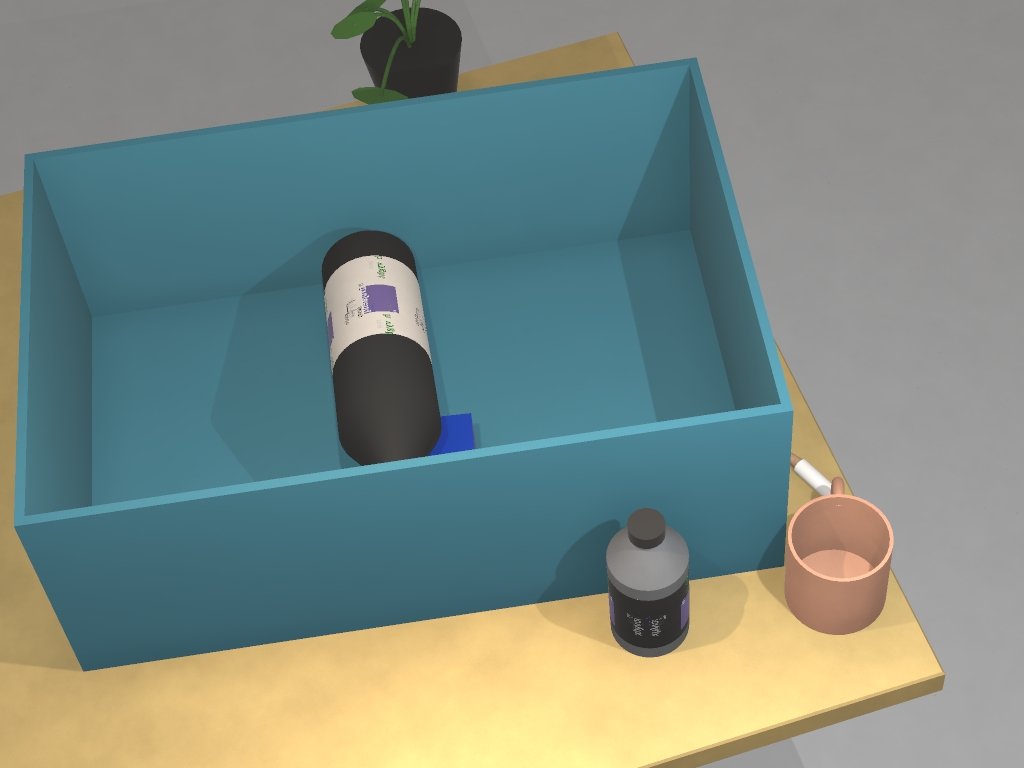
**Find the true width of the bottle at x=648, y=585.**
6 centimeters

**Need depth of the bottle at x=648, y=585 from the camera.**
158 centimeters

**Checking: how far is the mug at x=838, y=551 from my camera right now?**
171 centimeters

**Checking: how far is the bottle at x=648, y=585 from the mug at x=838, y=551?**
21 centimeters

